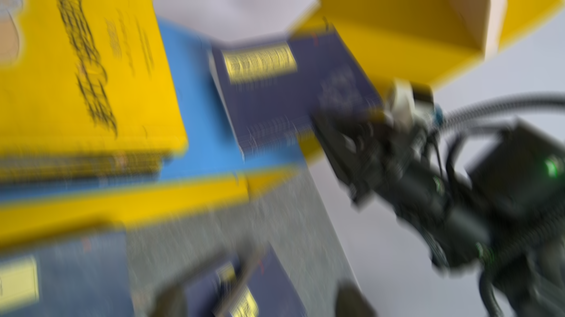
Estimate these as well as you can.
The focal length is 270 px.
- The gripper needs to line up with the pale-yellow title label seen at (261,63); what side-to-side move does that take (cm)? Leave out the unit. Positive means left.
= -0.8
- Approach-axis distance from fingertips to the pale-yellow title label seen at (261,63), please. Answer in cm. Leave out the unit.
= 26.2
